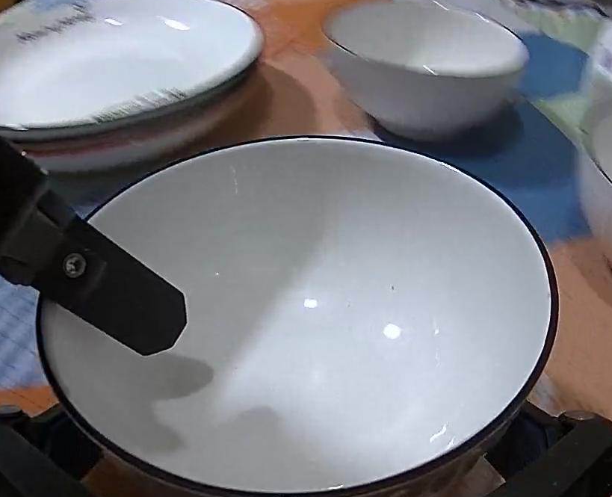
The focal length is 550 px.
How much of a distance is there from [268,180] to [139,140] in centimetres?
11.9

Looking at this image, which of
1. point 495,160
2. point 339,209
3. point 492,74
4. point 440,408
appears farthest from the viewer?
point 495,160

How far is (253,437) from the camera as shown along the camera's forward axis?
136mm

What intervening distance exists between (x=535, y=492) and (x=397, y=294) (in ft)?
0.312

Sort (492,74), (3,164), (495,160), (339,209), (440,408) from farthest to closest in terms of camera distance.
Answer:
(495,160) → (492,74) → (339,209) → (440,408) → (3,164)

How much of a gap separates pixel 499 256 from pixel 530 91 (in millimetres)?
294

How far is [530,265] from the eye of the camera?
12.3 centimetres

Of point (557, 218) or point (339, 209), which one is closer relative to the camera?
point (339, 209)

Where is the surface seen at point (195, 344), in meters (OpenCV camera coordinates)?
(-0.031, 0.027, 0.154)

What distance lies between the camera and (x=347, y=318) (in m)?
0.163

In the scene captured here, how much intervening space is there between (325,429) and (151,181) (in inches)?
3.28

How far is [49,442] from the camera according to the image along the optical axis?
9.3 cm

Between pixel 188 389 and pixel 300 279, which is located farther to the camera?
pixel 300 279

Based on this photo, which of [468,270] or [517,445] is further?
[468,270]

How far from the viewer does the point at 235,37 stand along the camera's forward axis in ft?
1.112

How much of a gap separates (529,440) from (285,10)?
471 millimetres

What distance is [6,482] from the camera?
6.6 centimetres

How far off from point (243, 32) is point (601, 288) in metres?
0.258

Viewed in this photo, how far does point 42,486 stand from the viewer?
2.54 inches

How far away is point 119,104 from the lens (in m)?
0.310

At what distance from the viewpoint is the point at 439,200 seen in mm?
152

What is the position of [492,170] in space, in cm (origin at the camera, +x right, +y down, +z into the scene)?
(10.6, -4.4, 30.4)

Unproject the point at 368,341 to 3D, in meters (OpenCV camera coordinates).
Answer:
(0.018, 0.026, 0.158)
